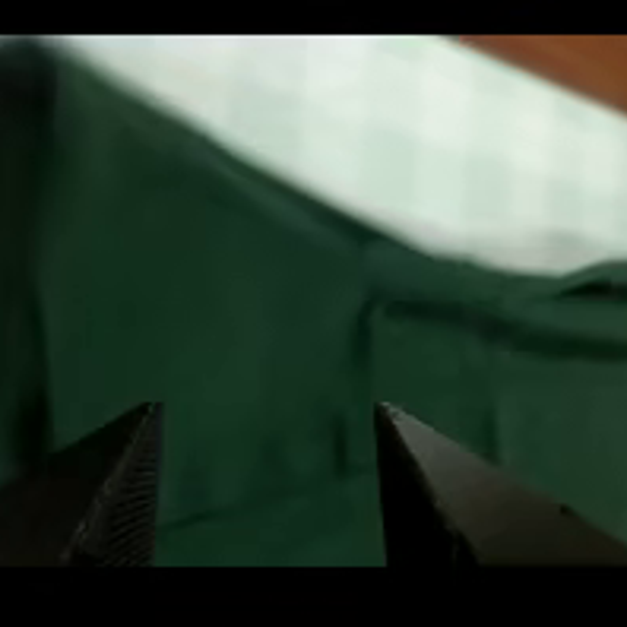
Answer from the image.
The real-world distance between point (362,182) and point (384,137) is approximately 3cm.
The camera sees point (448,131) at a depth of 41cm.
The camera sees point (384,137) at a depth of 38cm.
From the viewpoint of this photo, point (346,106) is 36cm away.
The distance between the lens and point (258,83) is 33cm.
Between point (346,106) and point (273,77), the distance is 4cm.
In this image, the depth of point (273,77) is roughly 34cm.
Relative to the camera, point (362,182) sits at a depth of 37cm.
